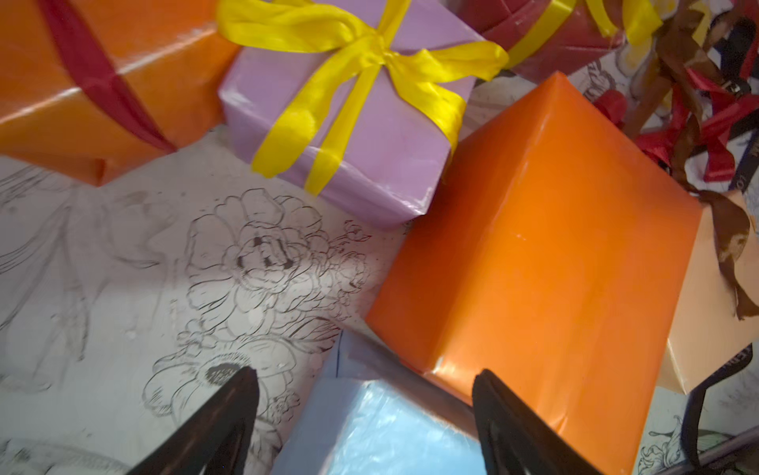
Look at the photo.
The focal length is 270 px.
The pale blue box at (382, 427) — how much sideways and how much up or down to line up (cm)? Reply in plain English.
The lateral and vertical move bringing the gripper in line with the pale blue box at (382, 427) is 0.9 cm to the right and 6.3 cm down.

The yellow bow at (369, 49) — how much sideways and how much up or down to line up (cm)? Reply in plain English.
The lateral and vertical move bringing the gripper in line with the yellow bow at (369, 49) is 0.1 cm to the right and 10.6 cm up.

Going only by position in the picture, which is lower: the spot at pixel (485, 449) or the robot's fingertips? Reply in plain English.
The spot at pixel (485, 449) is lower in the picture.

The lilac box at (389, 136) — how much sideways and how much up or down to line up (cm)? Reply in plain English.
The lateral and vertical move bringing the gripper in line with the lilac box at (389, 136) is 1.4 cm to the right and 6.4 cm up.

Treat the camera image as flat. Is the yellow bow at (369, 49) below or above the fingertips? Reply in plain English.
The yellow bow at (369, 49) appears above the fingertips in the camera image.

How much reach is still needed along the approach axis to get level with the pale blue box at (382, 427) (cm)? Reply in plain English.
The fingertips would come level with the pale blue box at (382, 427) after a forward move of 2.1 cm.

